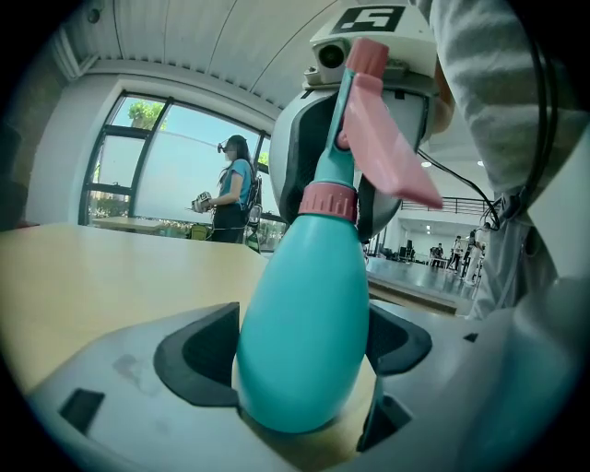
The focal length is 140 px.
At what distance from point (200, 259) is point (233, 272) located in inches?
5.26

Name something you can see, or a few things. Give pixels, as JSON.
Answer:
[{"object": "pink collar", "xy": [330, 202]}, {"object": "teal spray bottle", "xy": [305, 341]}]

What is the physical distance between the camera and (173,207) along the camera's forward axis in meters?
1.611

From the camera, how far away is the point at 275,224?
2806mm

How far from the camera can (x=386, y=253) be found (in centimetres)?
560.5

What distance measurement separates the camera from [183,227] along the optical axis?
1.749 m

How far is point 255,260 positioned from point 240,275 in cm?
15.1

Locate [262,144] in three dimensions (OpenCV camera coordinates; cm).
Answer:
(-62.3, -166.0, 223.1)

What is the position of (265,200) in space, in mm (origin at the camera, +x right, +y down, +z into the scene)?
(-557, -637, 2461)

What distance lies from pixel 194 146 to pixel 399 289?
153.98 inches

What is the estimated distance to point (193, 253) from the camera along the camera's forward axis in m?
0.415

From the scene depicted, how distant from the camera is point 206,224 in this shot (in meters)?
1.893

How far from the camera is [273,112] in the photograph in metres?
1.833

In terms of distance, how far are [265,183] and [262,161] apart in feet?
1.342

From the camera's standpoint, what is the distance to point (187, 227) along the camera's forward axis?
1781 millimetres
